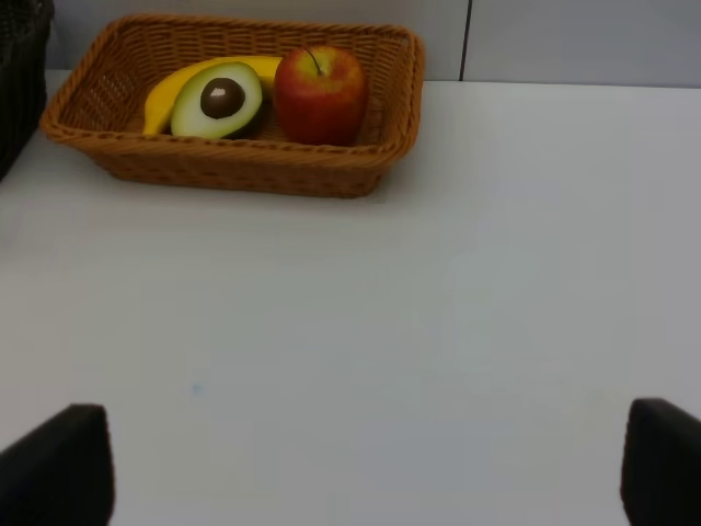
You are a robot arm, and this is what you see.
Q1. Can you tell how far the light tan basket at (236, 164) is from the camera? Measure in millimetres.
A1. 538 mm

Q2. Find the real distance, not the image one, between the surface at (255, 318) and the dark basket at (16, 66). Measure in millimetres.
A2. 287 mm

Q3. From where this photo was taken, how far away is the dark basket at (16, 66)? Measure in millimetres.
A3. 541 mm

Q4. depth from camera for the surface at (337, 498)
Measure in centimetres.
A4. 39.7 cm

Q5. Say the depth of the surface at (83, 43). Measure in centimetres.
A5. 69.9 cm

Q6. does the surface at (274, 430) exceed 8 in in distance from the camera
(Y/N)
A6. Y

